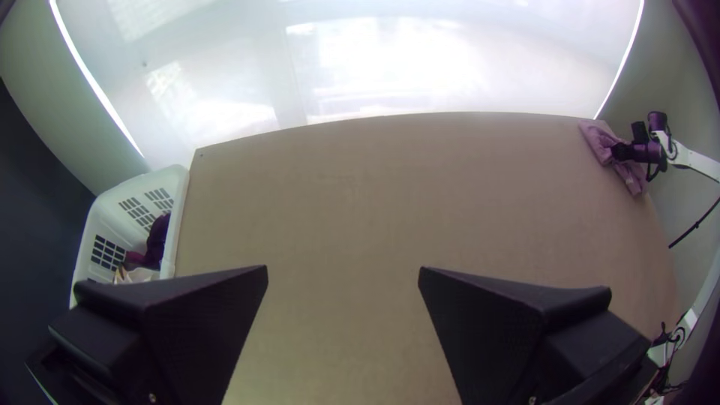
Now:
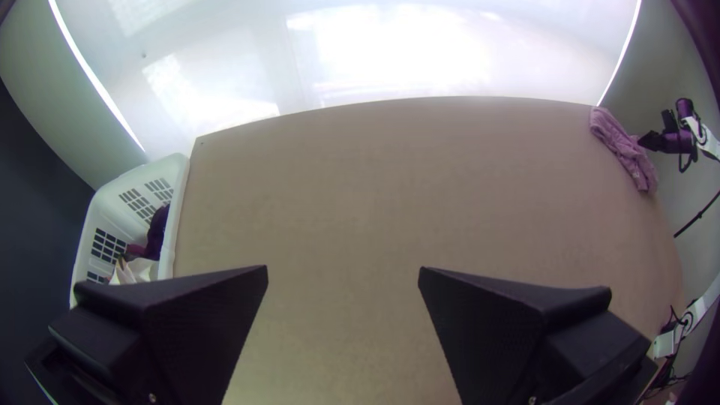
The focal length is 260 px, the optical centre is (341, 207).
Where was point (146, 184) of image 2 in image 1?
[146, 194]
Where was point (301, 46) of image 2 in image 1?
[301, 58]
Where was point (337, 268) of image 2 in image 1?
[334, 284]
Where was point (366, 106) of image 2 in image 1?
[365, 122]
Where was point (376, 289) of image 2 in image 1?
[371, 304]
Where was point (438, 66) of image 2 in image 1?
[437, 79]
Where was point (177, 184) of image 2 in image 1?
[177, 195]
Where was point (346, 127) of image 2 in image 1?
[344, 142]
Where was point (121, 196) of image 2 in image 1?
[121, 203]
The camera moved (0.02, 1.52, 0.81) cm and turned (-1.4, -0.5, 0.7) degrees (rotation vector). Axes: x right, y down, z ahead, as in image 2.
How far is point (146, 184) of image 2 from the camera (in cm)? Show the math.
In image 1: (146, 194)
Lens distortion: too large to triangulate
Estimated depth ≈ 50.1 cm
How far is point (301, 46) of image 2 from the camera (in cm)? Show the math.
In image 1: (301, 58)
Lens distortion: too large to triangulate
Estimated depth ≈ 56.2 cm
